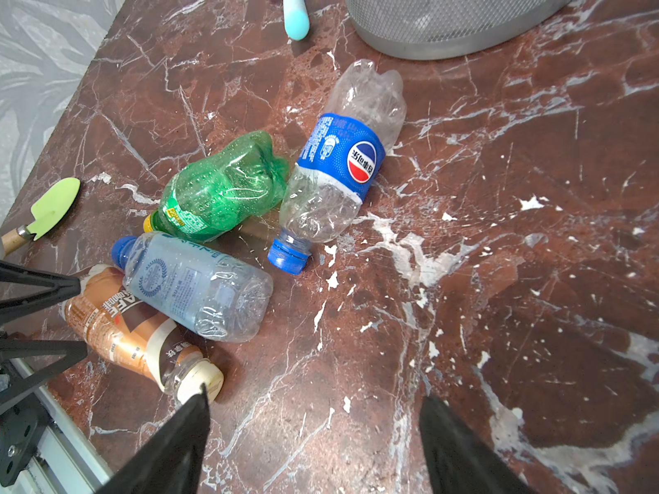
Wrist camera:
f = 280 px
Question: Quick one: depth of the point at 57,339? Report lengths in centimeters. Digits only.
Answer: 30.8

Question: Estimate how far from the lens the point at 109,152 is. Report lengths in centimeters. Digits only.
Answer: 38.1

Question: how far away is the point at 81,86 from the camera in this shot
Report lengths in centimeters. Digits only.
Answer: 47.2

Question: Which one is farther, camera-wise: the point at 318,270 or the point at 325,196?
Answer: point at 318,270

Question: Guess how far the point at 616,94 is from the lens. Report lengths in centimeters. Digits only.
Answer: 19.6

Question: How far from the point at 318,270 is the point at 616,94? Report lengths in centimeters. Digits only.
Answer: 22.8

Question: What's the straight distance from the point at 109,152 over to the point at 567,230? Report lengths in centimeters. Digits only.
Answer: 51.9

Question: I'd like the distance from the camera to the point at 567,230. Report lengths in centimeters. Digits only.
Answer: 18.2

